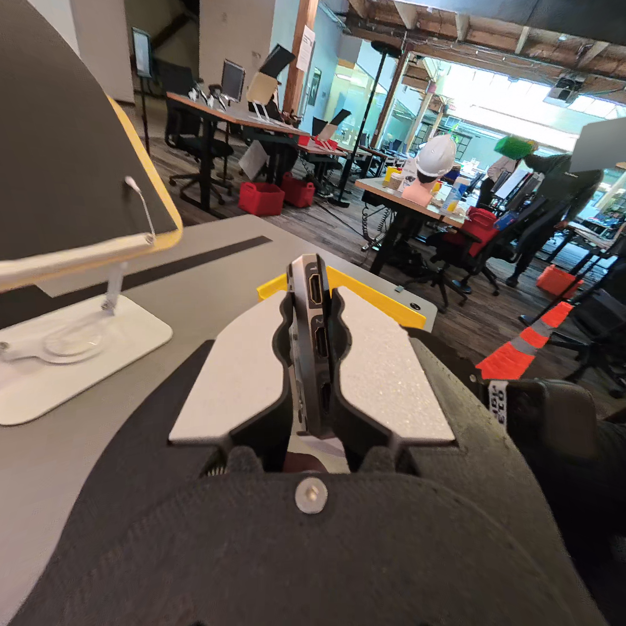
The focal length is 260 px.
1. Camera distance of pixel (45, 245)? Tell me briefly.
Close to 0.9 feet.
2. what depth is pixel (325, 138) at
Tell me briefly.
Its depth is about 11.7 feet.
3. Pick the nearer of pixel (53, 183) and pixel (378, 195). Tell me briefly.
Pixel (53, 183) is closer to the camera.
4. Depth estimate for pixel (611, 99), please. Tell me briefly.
I'd estimate 16.0 feet.
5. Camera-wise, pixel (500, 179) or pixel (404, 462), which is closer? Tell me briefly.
Pixel (404, 462) is the nearer one.
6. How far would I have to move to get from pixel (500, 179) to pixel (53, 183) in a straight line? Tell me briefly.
It's about 14.0 feet.
